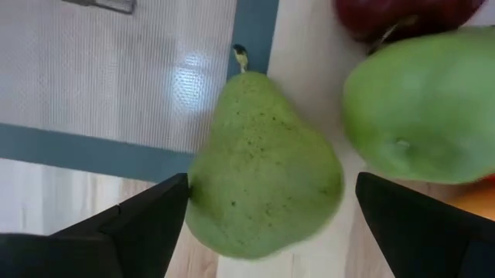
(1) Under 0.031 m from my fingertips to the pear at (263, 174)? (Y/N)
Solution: Y
